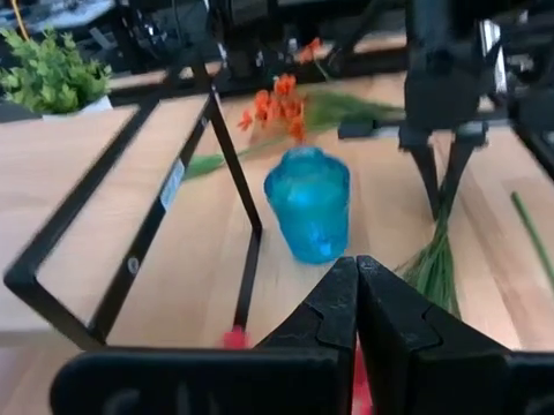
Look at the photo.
Is it the case that point (269, 118) is closer to the camera than point (1, 374)? Yes or no?
no
Depth check: is point (290, 159) in front of point (372, 111) from the camera's point of view? Yes or no?
yes
At what distance from the camera does point (38, 262) appear? I need it in millimetres.
127 mm.
need distance point (263, 120) to point (372, 111)
I need it in millimetres.
Roughly 150 mm in a straight line.
Between point (269, 118) and point (1, 374), what's the distance? I need it in millimetres.
That's roughly 390 mm.
how far point (290, 159) from point (38, 262)
I need it in millimetres.
Around 201 mm, point to point.
What's the depth to point (365, 96)? I need it in millimetres.
It's about 567 mm away.
What's the z-distance of point (263, 120) from the camera? I need it in millimetres.
That's 526 mm.
